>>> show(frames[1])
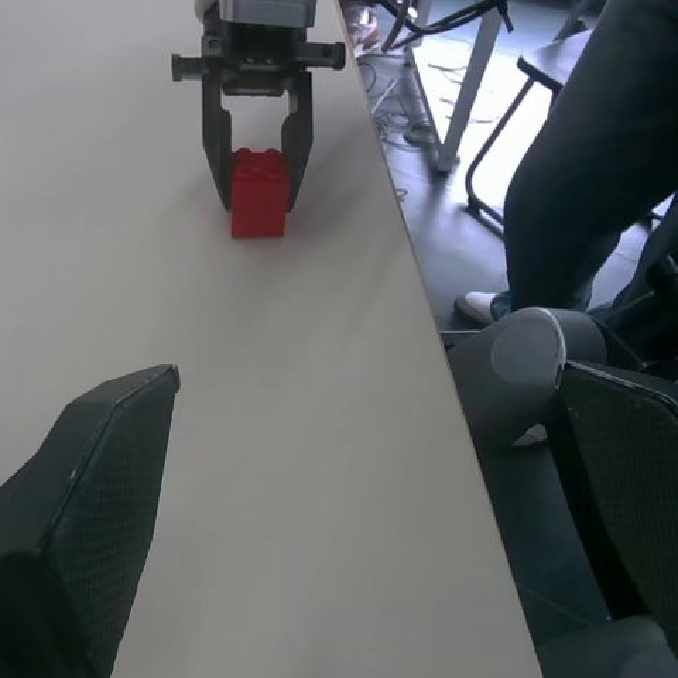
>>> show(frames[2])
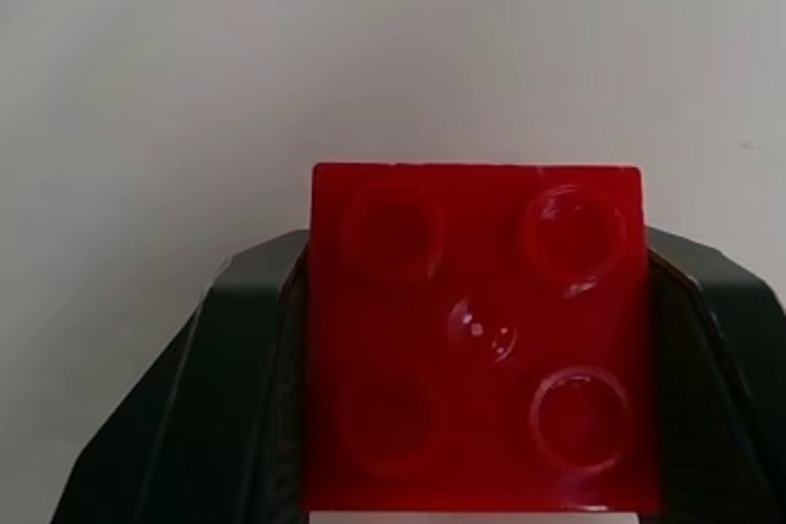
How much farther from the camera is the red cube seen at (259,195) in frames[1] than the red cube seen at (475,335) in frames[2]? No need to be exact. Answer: 217 mm
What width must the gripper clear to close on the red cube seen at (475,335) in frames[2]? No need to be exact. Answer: 31 mm
